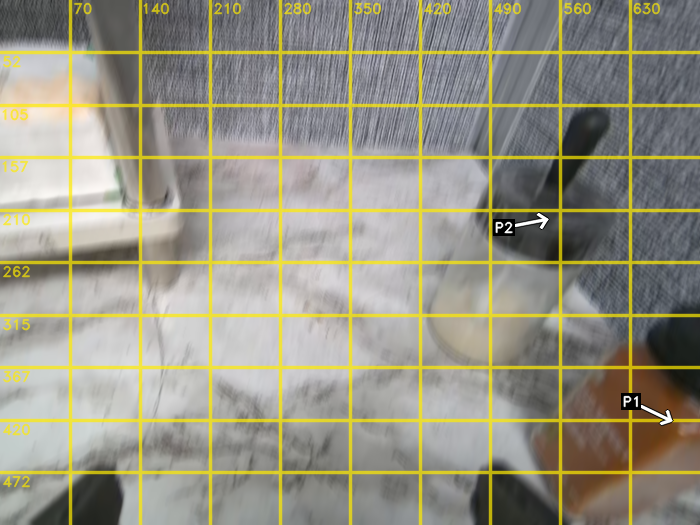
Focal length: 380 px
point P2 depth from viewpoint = 18.4cm
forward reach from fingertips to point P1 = 4.0cm
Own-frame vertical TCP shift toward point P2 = Up
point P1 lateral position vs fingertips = Right by 13.6cm
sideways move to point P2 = Right by 12.1cm
